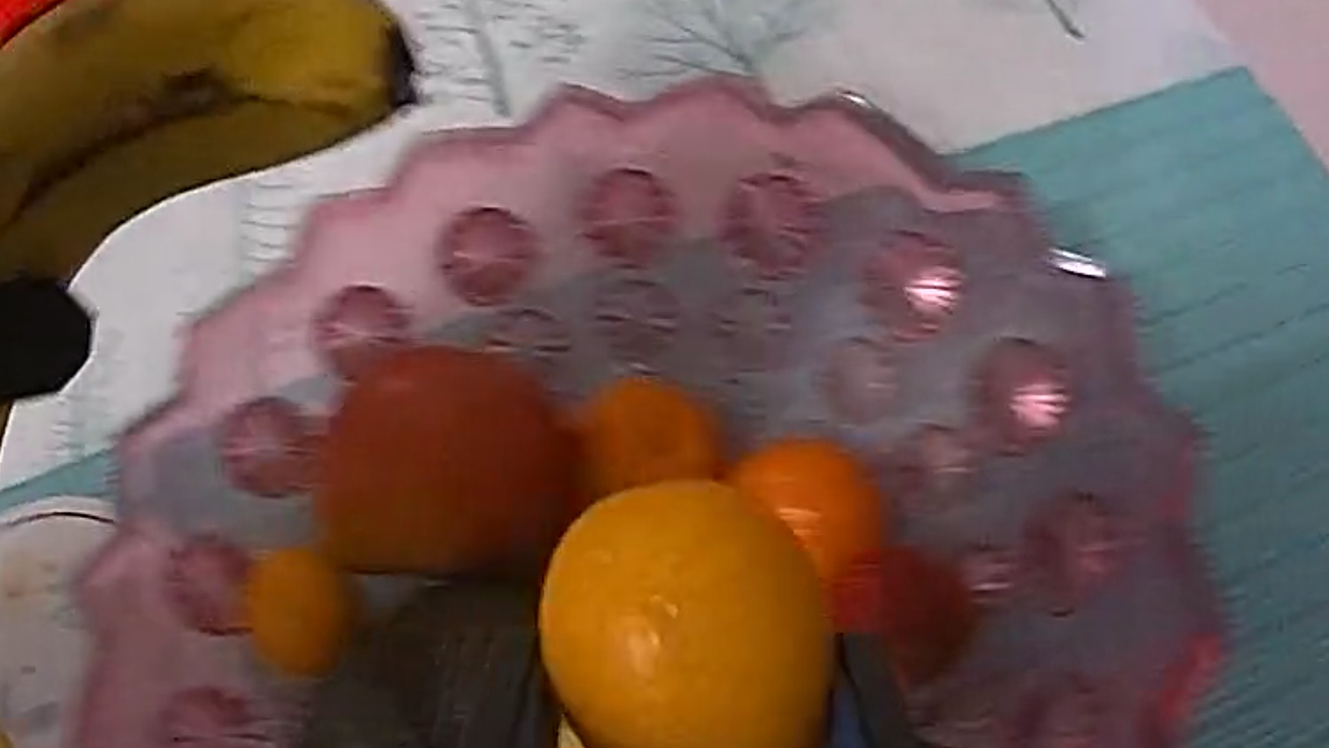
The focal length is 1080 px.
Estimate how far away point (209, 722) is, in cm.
24.9
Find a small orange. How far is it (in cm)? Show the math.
Pixel: (823, 506)
Edge pixels: (768, 445), (872, 554)
Span in the image = √((872 − 768)² + (554 − 445)²) = 151 px
Actual span ≈ 3.6 cm
Depth = focal length × actual span / span in the image = 1080 × 3.6 / 151 = 25.7 cm
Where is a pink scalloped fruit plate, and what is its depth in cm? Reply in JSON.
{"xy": [792, 266], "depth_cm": 29.6}
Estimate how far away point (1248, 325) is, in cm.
29.8
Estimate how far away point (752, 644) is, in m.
0.108
